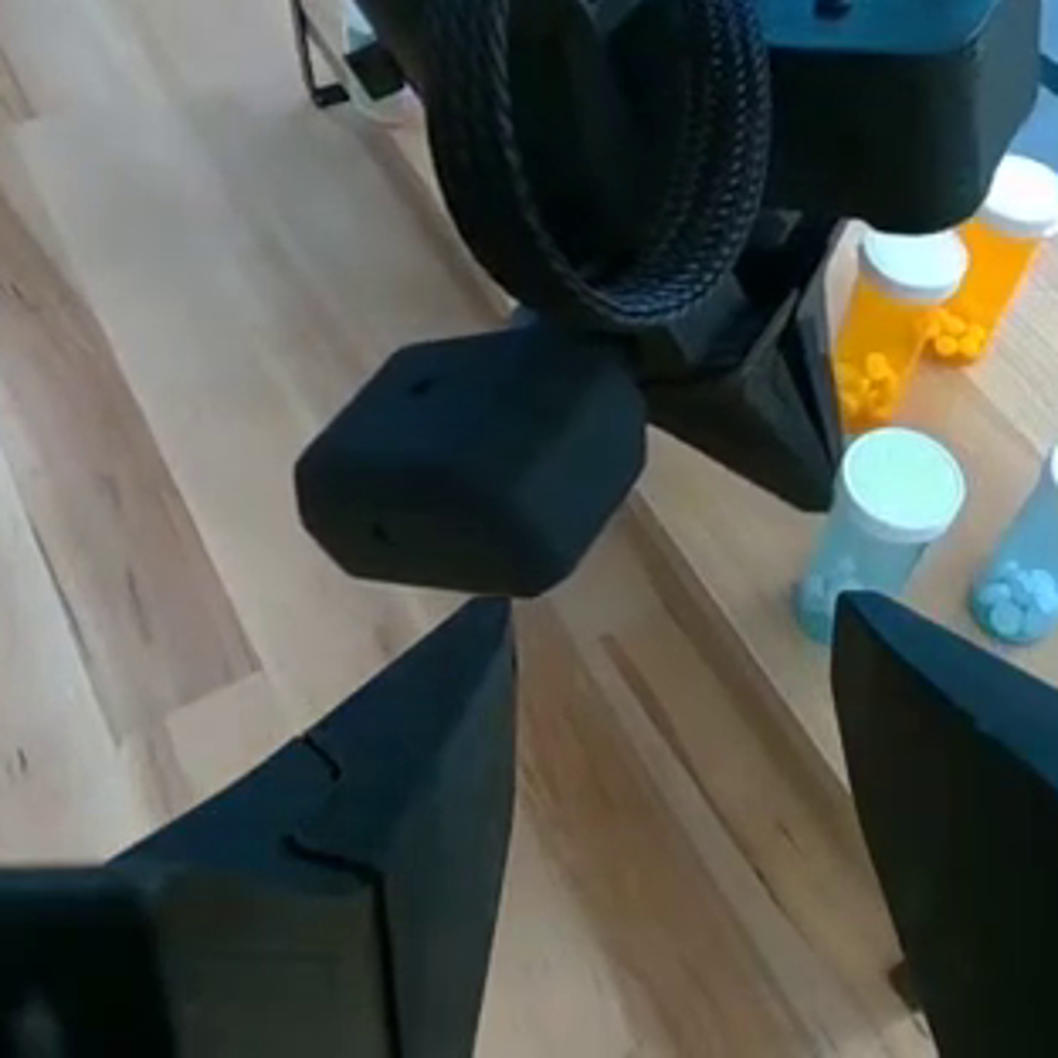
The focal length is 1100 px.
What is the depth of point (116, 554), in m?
0.34
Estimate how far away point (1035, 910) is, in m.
0.07
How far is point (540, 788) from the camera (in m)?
0.30
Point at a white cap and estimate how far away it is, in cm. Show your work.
Pixel: (900, 479)
Edge pixels: (842, 484), (964, 484)
Span in pixels = 964 - 842 = 122 px
True span ≈ 2.7 cm
Depth = focal length × true span / span in pixels = 1100 × 2.7 / 122 = 24.3 cm
